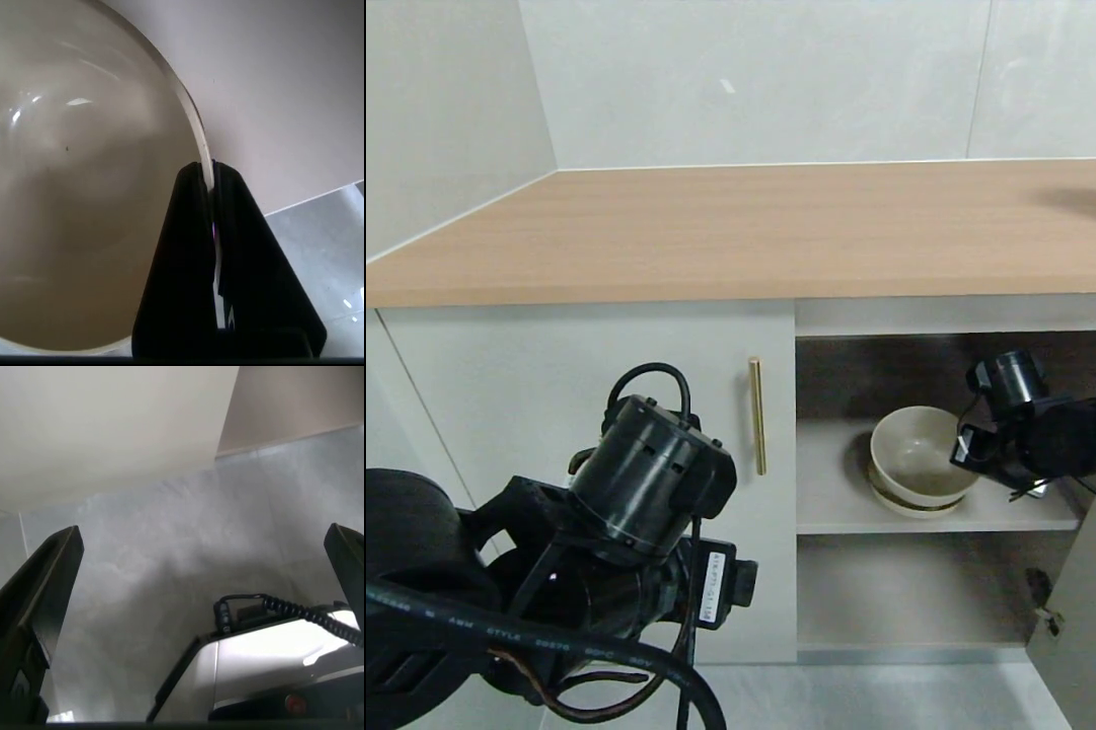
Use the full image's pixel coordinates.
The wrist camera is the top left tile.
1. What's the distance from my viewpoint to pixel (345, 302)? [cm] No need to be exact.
about 55 cm
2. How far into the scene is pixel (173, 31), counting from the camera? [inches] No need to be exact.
about 8 in
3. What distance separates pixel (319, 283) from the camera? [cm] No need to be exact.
about 57 cm
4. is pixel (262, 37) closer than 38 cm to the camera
yep
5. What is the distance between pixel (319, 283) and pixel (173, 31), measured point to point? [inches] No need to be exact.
about 20 in
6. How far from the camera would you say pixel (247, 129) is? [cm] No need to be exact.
about 21 cm
